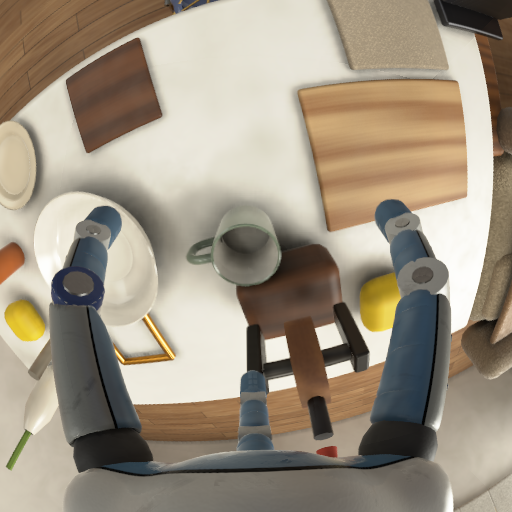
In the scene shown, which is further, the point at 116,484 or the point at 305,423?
the point at 305,423

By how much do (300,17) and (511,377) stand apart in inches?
132.60

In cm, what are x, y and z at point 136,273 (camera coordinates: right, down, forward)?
(-17.7, 2.6, 34.7)

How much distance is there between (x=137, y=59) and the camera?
0.219 meters

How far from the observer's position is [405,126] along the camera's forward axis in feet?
0.864

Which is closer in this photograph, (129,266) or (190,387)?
(129,266)

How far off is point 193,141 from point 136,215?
0.417ft

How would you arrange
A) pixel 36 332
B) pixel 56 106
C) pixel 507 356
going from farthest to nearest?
pixel 507 356
pixel 36 332
pixel 56 106

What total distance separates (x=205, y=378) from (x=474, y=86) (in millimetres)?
734

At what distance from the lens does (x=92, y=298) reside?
64 mm

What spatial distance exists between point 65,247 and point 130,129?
0.210 metres

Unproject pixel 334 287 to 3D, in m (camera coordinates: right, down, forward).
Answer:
(0.092, 0.037, 0.289)

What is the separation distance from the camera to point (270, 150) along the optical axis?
0.949 ft

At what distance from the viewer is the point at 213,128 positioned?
0.900ft

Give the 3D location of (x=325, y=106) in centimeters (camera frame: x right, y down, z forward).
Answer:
(8.2, -17.6, 25.6)

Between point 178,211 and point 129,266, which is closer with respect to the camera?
point 178,211

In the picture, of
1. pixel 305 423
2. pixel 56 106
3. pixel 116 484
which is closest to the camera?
pixel 116 484

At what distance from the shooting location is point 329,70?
9.54 inches

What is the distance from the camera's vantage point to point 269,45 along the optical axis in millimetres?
228

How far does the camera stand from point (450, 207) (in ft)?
1.068

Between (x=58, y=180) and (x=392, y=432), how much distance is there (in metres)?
0.431

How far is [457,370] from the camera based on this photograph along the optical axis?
1.875 meters

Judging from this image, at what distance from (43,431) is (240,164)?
2.485m
